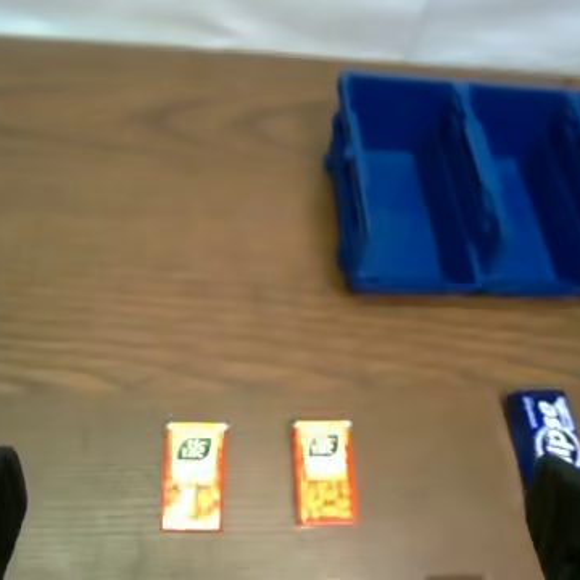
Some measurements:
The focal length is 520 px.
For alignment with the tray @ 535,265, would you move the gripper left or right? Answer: The answer is right.
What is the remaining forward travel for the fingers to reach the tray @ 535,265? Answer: The tray @ 535,265: 34 cm.
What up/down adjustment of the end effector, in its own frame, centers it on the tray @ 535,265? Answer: Move 10 cm down.
